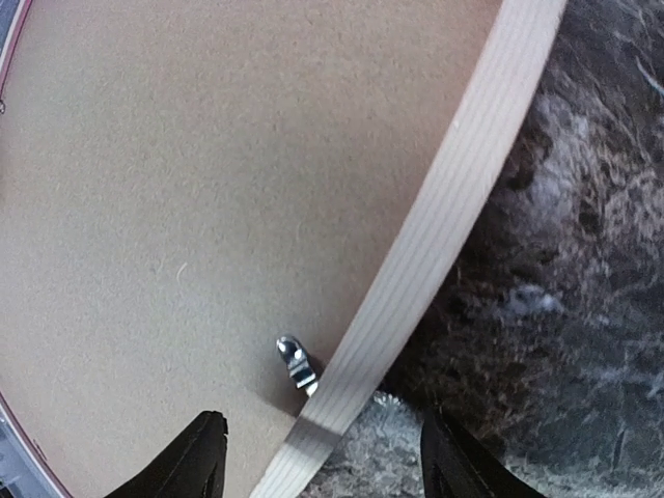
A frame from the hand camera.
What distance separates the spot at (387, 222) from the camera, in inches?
3.9 inches
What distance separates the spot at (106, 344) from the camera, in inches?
5.8 inches
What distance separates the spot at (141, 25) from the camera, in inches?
4.9 inches
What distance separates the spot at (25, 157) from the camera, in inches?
6.6 inches
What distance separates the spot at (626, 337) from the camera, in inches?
3.0 inches
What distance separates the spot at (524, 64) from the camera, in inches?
2.8 inches
